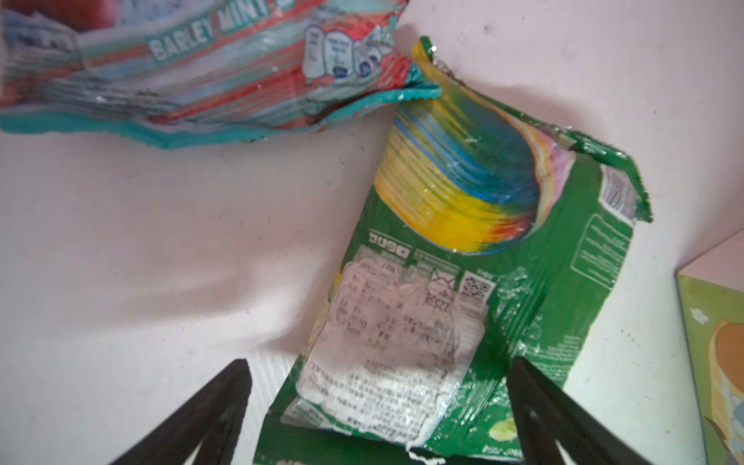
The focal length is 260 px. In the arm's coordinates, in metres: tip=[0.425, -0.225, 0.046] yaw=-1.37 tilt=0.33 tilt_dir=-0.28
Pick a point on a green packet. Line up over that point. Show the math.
Green packet: at (503, 282)
Going straight down, the gripper lands at: (370, 371)
Error right in the picture ≈ 0.048 m
Error up in the picture ≈ 0.031 m
Picture right, in the arm's axes = (cos(yaw), sin(yaw)) = (cos(-1.37), sin(-1.37)) = (0.199, -0.980)
Picture up, in the arm's axes = (-sin(yaw), cos(yaw)) = (0.980, 0.199)
Move = error right × picture right + error up × picture up = 0.048 × (0.199, -0.980) + 0.031 × (0.980, 0.199) = (0.040, -0.041) m
New position = tip + move = (0.425, -0.225) + (0.040, -0.041) = (0.465, -0.266) m
Length of the move = √(0.040² + (-0.041)²) = 0.057 m
Lined up already (within 0.02 m)? 0.057 ≥ 0.02, so no
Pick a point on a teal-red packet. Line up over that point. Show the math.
Teal-red packet: at (202, 76)
Going straight down, the gripper lands at: (370, 371)
Error right in the picture ≈ -0.050 m
Error up in the picture ≈ 0.095 m
Picture right, in the arm's axes = (cos(yaw), sin(yaw)) = (cos(-1.37), sin(-1.37)) = (0.199, -0.980)
Picture up, in the arm's axes = (-sin(yaw), cos(yaw)) = (0.980, 0.199)
Move = error right × picture right + error up × picture up = -0.050 × (0.199, -0.980) + 0.095 × (0.980, 0.199) = (0.083, 0.068) m
New position = tip + move = (0.425, -0.225) + (0.083, 0.068) = (0.508, -0.157) m
Length of the move = √(0.083² + 0.068²) = 0.107 m
Lined up already (within 0.02 m)? 0.107 ≥ 0.02, so no
